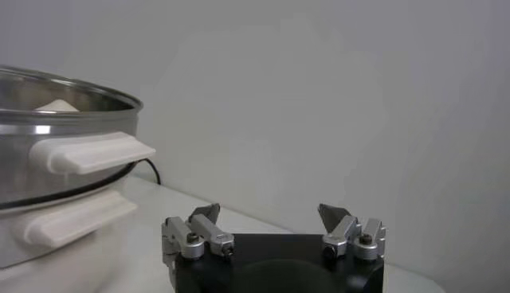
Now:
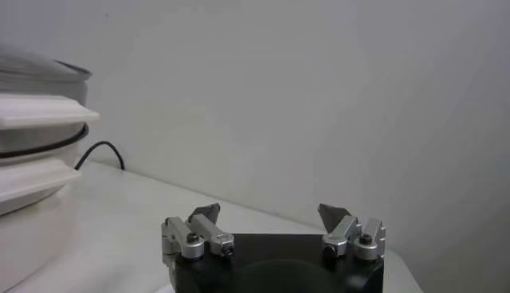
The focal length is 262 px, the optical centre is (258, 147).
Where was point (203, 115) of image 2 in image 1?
[238, 133]
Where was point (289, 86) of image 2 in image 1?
[326, 107]
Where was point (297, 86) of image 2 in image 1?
[334, 107]
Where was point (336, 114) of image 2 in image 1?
[375, 135]
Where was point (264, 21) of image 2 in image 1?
[302, 42]
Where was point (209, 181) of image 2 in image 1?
[242, 198]
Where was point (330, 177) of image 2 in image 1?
[367, 199]
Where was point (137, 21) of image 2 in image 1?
[176, 43]
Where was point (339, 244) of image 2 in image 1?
on the gripper
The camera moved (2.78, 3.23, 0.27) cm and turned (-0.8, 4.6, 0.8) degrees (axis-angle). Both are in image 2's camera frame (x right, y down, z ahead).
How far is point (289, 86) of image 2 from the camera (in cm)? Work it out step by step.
In image 1: (326, 107)
Lens distortion: small
Corrected for the turn = (326, 107) rotated by (0.8, -4.6, -0.8) degrees = (304, 103)
Shift in y = 103 - 86 = 17 px
Pixels from centre = 103 - 147 = -44 px
Depth = (focal length × move down - pixels from centre × move ahead) / shift = (262 × 3.23 - (-44) × 0.27) / 17 = (846.26 - (-11.88)) / 17 = 858.14 / 17 = 50.5 cm
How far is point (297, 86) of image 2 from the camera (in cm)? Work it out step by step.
In image 1: (334, 107)
Lens distortion: small
Corrected for the turn = (334, 107) rotated by (0.8, -4.6, -0.8) degrees = (311, 103)
Shift in y = 103 - 86 = 17 px
Pixels from centre = 103 - 147 = -44 px
Depth = (focal length × move down - pixels from centre × move ahead) / shift = (262 × 3.23 - (-44) × 0.27) / 17 = (846.26 - (-11.88)) / 17 = 858.14 / 17 = 50.5 cm
